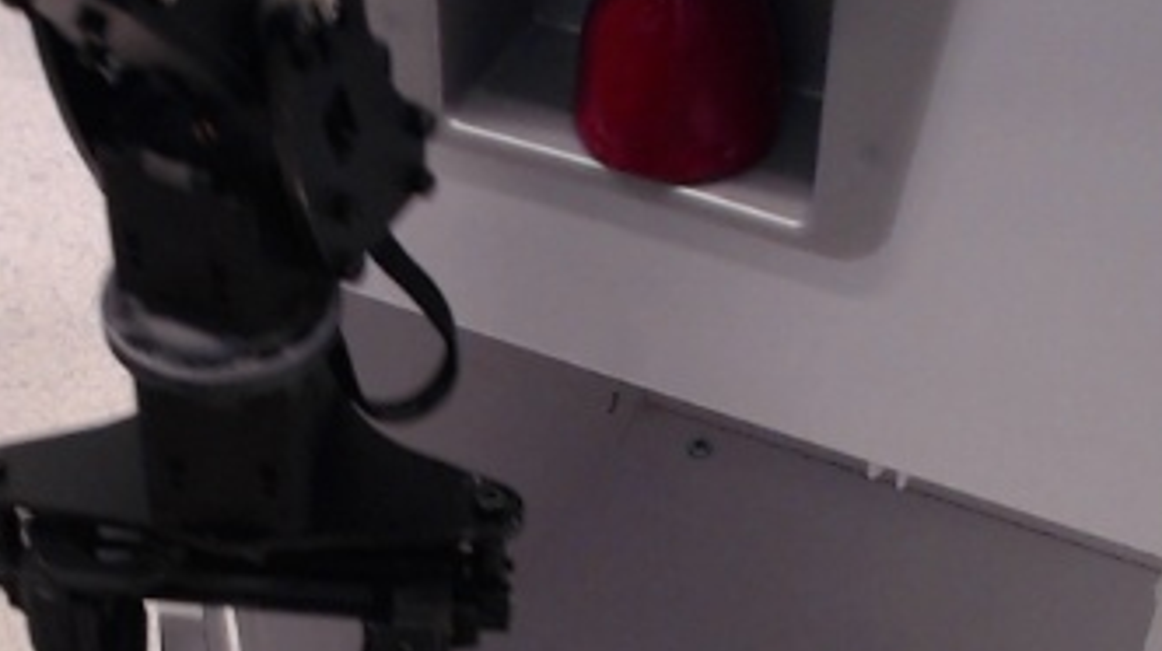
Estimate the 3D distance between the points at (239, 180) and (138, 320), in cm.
3.9
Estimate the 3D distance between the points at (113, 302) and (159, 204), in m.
0.03
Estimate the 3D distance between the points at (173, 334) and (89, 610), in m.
0.07
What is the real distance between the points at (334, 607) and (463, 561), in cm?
2.6
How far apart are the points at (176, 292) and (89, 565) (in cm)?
7.5
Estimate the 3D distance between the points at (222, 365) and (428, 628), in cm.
7.1
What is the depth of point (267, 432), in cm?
35.8
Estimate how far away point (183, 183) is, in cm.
32.1
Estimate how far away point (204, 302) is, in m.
0.34
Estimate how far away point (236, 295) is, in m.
0.33
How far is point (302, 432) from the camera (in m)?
0.36
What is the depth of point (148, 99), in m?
0.33
